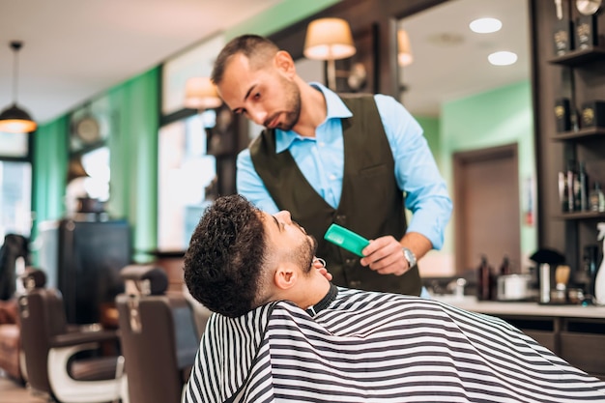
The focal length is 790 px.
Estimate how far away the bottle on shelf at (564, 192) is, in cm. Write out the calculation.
Edges: (562, 171), (564, 212)
True size ≈ 17.1 cm
Size in pixels = √((564 − 562)² + (212 − 171)²) = 41 px
Distance = focal length × true size ÷ size in pixels = 790 × 17.1 ÷ 41 = 329.5 cm
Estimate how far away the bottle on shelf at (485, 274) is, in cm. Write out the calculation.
Edges: (484, 255), (484, 300)
True size ≈ 21.2 cm
Size in pixels = 300 − 255 = 45 px
Distance = focal length × true size ÷ size in pixels = 790 × 21.2 ÷ 45 = 372.2 cm
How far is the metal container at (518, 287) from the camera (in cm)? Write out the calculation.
Edges: (496, 294), (535, 294)
True size ≈ 17.0 cm
Size in pixels = 535 − 496 = 39 px
Distance = focal length × true size ÷ size in pixels = 790 × 17.0 ÷ 39 = 344.4 cm
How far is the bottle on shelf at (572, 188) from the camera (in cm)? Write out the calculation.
Edges: (572, 160), (572, 212)
True size ≈ 21.4 cm
Size in pixels = 212 − 160 = 52 px
Distance = focal length × true size ÷ size in pixels = 790 × 21.4 ÷ 52 = 325.1 cm
